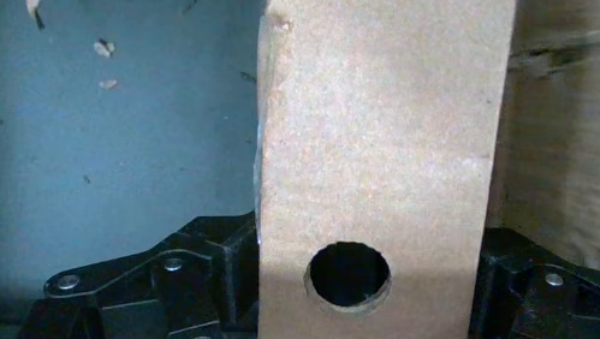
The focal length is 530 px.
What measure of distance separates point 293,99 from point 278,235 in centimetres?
3.2

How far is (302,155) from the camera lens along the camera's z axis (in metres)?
0.120

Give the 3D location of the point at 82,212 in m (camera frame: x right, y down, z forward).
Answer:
(-0.113, 0.022, 0.274)

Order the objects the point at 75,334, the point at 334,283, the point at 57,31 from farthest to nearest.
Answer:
the point at 57,31, the point at 334,283, the point at 75,334

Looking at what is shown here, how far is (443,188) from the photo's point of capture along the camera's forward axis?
11.9 centimetres

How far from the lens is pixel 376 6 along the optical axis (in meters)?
0.113

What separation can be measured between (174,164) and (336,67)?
0.172 meters

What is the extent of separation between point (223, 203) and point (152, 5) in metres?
0.103

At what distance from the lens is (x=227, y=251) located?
0.392 feet

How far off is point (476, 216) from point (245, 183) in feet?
0.558

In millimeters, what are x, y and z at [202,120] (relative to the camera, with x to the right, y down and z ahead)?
(-49, -24, 266)

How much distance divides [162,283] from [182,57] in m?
0.171

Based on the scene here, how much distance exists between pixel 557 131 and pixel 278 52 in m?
0.080

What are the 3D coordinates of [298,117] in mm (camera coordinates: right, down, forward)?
(0, -12, 118)

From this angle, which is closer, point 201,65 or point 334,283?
point 334,283

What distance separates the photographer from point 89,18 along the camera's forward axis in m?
0.253

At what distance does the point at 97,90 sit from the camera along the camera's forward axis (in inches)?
10.26

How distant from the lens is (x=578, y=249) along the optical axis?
0.441 ft

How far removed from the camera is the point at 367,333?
0.408 ft

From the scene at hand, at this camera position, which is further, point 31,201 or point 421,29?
point 31,201

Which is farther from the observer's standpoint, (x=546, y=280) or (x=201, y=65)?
(x=201, y=65)

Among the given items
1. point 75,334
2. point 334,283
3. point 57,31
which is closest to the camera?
point 75,334

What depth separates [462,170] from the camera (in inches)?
4.63
